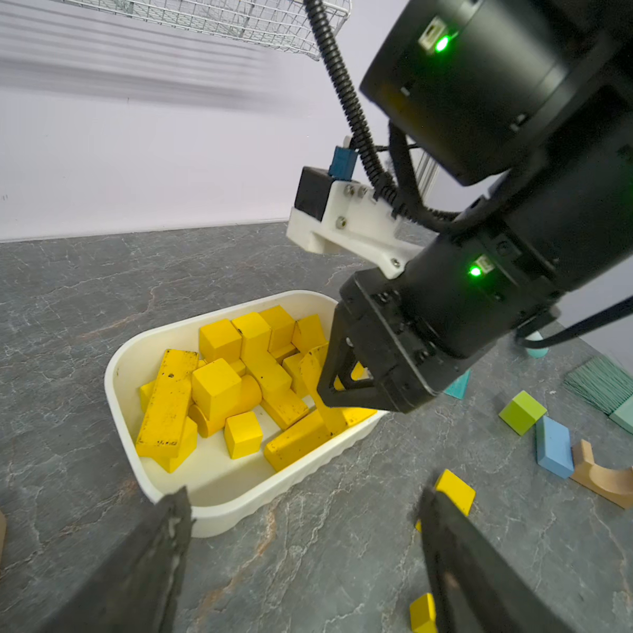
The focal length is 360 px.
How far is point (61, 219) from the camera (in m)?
0.504
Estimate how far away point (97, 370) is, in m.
0.349
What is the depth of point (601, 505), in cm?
35.6
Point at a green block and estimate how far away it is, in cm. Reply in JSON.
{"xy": [525, 410], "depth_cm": 39.2}
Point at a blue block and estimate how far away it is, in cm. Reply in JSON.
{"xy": [550, 431], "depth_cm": 39.3}
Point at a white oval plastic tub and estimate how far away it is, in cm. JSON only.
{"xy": [230, 486], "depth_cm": 29.2}
